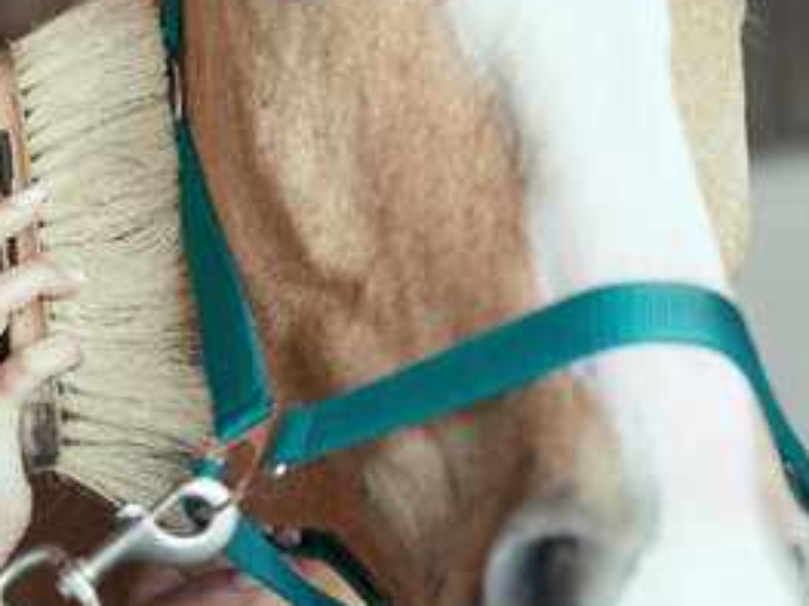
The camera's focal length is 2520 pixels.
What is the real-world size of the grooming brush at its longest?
21.2cm.
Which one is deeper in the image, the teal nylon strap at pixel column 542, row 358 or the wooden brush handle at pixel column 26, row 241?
The wooden brush handle.
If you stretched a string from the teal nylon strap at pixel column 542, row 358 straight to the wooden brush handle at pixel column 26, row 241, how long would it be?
26.8cm.
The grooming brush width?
7.4cm.
